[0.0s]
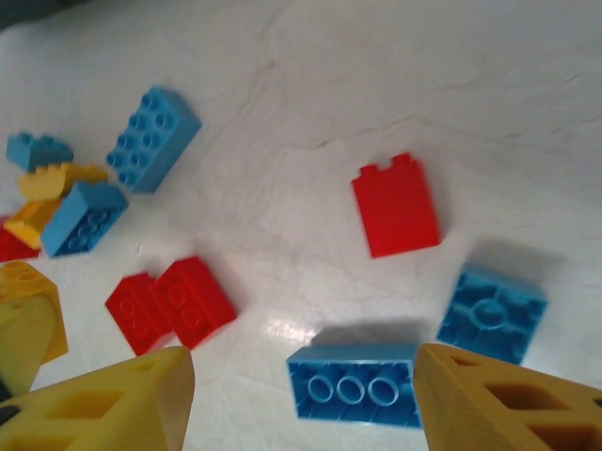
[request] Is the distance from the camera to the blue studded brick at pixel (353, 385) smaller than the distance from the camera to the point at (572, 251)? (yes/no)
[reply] No
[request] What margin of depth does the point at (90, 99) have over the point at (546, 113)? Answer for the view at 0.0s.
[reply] 12.9 centimeters
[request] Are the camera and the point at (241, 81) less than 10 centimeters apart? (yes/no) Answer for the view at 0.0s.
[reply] No
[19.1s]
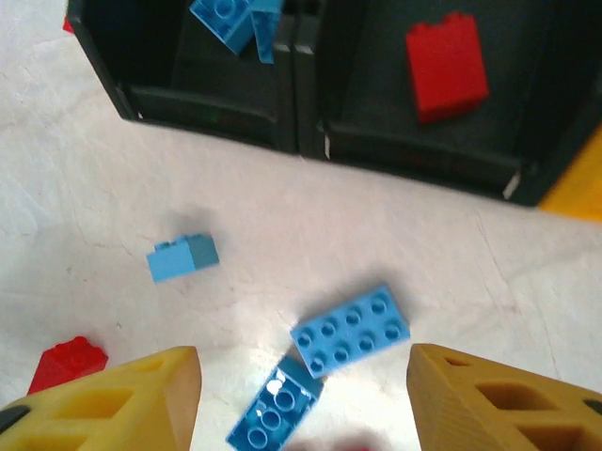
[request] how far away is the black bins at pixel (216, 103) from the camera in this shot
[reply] 20.0 centimeters
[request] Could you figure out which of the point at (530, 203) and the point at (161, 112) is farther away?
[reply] The point at (161, 112)
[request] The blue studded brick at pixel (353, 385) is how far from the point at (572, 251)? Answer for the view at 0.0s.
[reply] 11.1 centimeters
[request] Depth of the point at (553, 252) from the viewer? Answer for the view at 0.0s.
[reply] 15.0 centimeters
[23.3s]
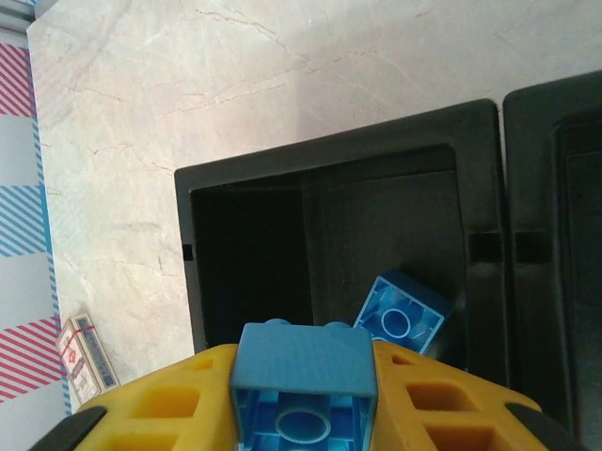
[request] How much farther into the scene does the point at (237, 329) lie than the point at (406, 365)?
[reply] 8.8 centimeters
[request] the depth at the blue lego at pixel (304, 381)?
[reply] 7.4 centimeters
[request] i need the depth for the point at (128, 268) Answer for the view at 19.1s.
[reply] 27.3 centimeters
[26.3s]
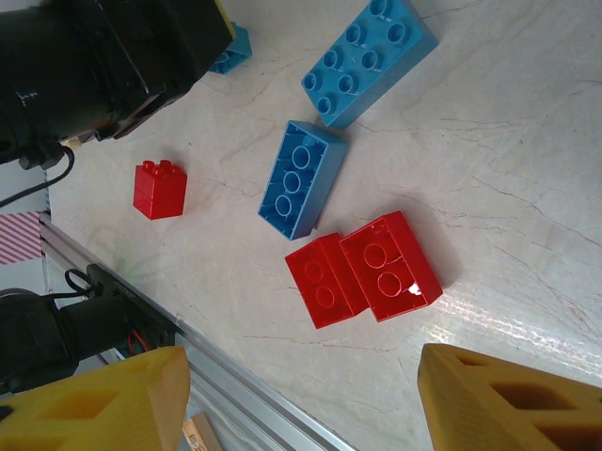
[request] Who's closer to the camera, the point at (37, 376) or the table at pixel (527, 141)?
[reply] The table at pixel (527, 141)
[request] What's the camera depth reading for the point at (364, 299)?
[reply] 20.8 centimeters
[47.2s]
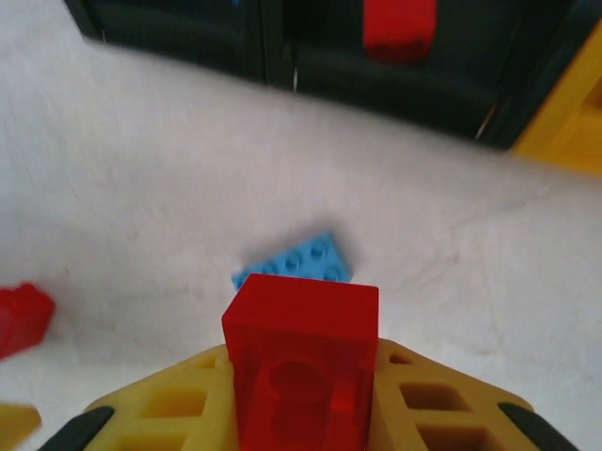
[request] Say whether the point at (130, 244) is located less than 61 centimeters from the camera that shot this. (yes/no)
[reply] Yes
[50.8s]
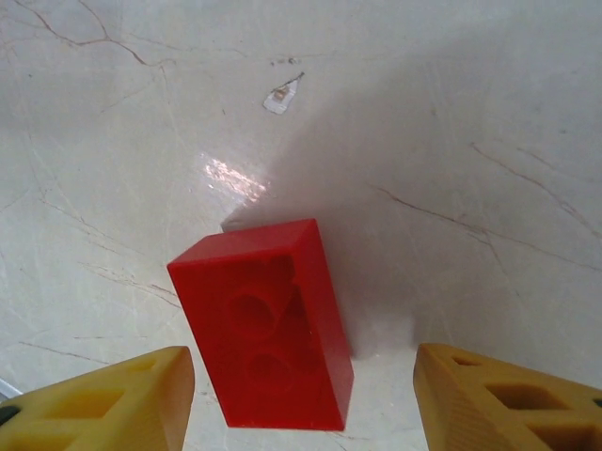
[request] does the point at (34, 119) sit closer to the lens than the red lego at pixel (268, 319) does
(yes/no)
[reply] No
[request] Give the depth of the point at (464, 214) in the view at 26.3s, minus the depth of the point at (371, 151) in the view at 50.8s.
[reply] 9.2 centimeters
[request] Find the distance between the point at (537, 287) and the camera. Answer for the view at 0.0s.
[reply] 15.3 centimeters
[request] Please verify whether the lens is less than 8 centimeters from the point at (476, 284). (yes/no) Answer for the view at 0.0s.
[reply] No
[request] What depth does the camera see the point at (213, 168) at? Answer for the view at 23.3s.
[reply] 14.0 centimeters
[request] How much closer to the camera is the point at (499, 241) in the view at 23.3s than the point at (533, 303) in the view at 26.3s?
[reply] 7.9 centimeters
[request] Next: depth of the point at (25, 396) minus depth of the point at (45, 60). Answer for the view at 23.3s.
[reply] 6.7 centimeters
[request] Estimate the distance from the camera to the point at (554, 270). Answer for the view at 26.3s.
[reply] 15.8 centimeters
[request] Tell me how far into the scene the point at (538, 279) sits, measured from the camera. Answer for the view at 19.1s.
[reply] 20.3 centimeters
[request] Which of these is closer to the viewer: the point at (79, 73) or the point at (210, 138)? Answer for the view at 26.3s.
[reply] The point at (79, 73)
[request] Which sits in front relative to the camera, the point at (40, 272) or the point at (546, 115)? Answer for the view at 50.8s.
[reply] The point at (546, 115)
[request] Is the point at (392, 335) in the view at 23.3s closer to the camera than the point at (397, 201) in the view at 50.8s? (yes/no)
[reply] No
